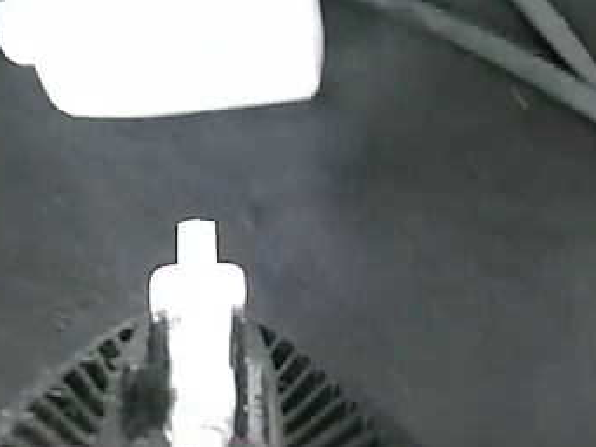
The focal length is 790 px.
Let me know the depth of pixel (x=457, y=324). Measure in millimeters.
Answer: Estimated at 190 mm.
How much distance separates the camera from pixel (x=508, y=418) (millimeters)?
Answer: 206 mm from the camera.
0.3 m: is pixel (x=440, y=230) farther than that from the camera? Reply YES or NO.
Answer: NO
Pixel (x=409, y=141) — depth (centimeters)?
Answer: Looks like 16 cm.
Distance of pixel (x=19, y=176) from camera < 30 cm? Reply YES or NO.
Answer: YES
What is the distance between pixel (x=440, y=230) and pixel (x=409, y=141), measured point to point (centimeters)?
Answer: Around 2 cm, point to point.
